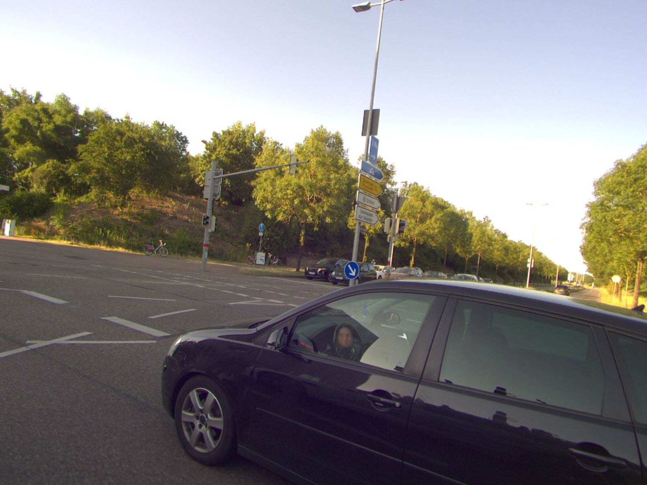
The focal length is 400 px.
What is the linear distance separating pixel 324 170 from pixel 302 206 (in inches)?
147

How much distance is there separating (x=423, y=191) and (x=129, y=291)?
41834 millimetres

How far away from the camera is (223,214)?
4442 centimetres

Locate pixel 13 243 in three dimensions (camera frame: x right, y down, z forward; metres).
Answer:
(-18.69, 0.05, 23.89)

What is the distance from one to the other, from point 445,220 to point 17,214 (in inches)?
1704

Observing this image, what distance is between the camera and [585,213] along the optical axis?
90.3 ft

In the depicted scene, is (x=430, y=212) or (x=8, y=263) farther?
(x=430, y=212)

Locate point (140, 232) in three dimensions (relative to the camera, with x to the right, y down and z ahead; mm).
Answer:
(-14826, -761, 32172)

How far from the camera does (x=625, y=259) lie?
36168mm

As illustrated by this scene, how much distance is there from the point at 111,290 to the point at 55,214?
1080 inches

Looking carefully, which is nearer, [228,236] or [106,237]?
[106,237]

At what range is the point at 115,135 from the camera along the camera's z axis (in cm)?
3391

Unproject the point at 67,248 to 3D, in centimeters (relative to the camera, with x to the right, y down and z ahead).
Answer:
(-1607, 37, 2492)

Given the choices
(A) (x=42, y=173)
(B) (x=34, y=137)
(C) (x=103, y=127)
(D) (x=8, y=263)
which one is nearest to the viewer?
(D) (x=8, y=263)

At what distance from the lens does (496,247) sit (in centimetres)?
7422

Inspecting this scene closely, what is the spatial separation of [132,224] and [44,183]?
13.6m

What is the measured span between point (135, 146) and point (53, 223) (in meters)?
8.64

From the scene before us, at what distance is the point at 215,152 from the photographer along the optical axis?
4459cm

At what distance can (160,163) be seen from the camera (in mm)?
36635

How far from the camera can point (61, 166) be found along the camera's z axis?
3942cm

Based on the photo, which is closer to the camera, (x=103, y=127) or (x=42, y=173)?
(x=103, y=127)

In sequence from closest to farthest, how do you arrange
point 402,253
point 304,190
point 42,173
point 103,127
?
1. point 304,190
2. point 103,127
3. point 42,173
4. point 402,253

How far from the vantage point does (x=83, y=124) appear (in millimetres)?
46459
